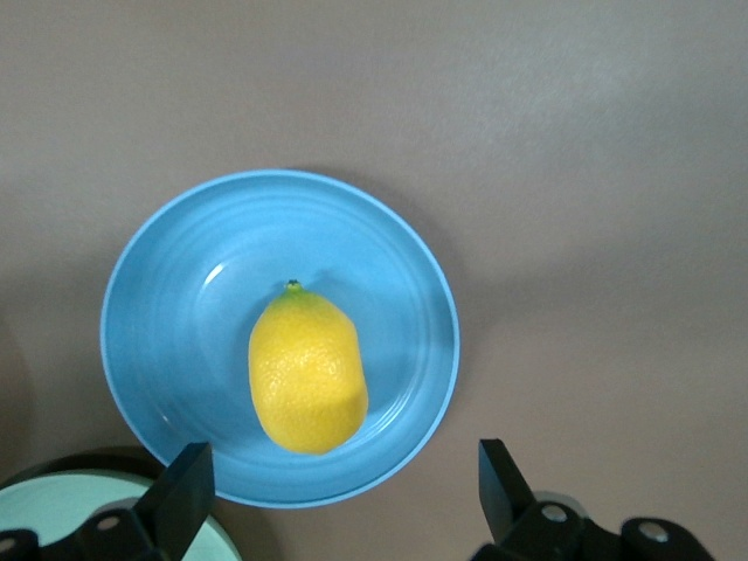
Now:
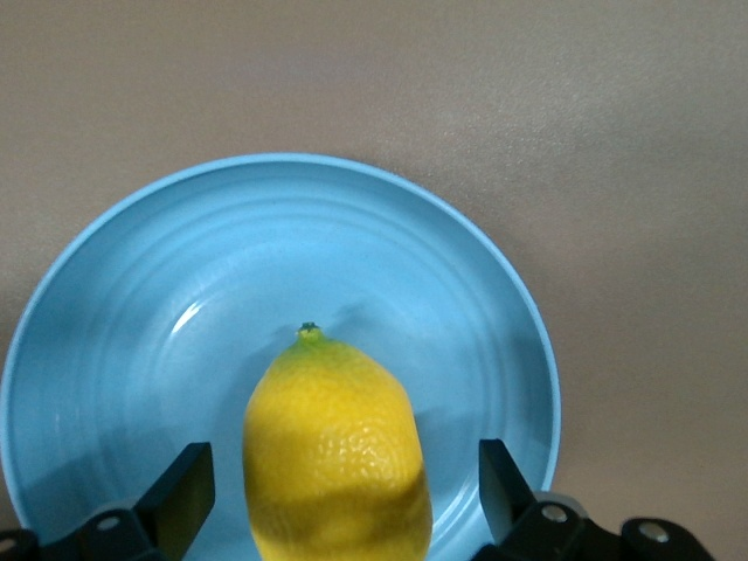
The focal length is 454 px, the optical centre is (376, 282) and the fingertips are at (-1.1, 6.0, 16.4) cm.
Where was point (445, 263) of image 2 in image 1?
[388, 244]
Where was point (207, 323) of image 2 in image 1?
[228, 277]
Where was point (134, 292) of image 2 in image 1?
[180, 256]
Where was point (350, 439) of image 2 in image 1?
[311, 349]
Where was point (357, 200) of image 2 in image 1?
[328, 199]
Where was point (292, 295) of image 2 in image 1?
[285, 260]
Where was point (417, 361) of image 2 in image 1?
[370, 309]
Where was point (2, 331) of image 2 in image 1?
[97, 278]
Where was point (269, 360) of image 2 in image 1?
[268, 303]
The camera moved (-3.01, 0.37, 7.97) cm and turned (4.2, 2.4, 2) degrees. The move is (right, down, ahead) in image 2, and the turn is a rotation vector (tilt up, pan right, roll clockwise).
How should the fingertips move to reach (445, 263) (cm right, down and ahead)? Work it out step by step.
In image 1: (388, 244)
Lens distortion: small
Without the rotation = (388, 244) rotated by (-4.2, -2.4, -2) degrees = (368, 277)
Disparity in x = 368 - 445 = -77 px
Pixels from centre = 368 - 376 = -8 px
Depth = (focal length * move right - pixels from centre * move ahead) / disparity = (454 * (-3.01) - (-8) * 7.97) / (-77) = (-1366.54 - (-63.76)) / (-77) = -1302.78 / (-77) = 16.9 cm
Right of the camera = (x - centre x) * depth / focal length = (445 - 376) * 16.9 / 454 = 2.6 cm
Down from the camera = (y - centre y) * depth / focal length = (263 - 282) * 16.9 / 454 = -0.7 cm
Offset = (right, down, depth) - fingertips = (2.6, -0.7, 16.9) - (-1.1, 6.0, 16.4) = (3.7, -6.7, 0.5) cm
Would the fingertips close on that exact spot? no
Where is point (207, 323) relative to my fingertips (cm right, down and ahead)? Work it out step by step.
In image 1: (228, 277)
Lens distortion: small
Without the rotation = (228, 277) rotated by (-4.2, -2.4, -2) degrees = (207, 316)
Disparity in y = 316 - 323 = -7 px, too small to triangulate
Depth ≈ 16.6 cm
Right of the camera = (x - centre x) * depth / focal length = (207 - 376) * 16.6 / 454 = -6.2 cm
Down from the camera = (y - centre y) * depth / focal length = (323 - 282) * 16.6 / 454 = 1.5 cm
Offset = (right, down, depth) - fingertips = (-6.2, 1.5, 16.6) - (-1.1, 6.0, 16.4) = (-5.1, -4.5, 0.2) cm
Would the fingertips close on that exact spot? no
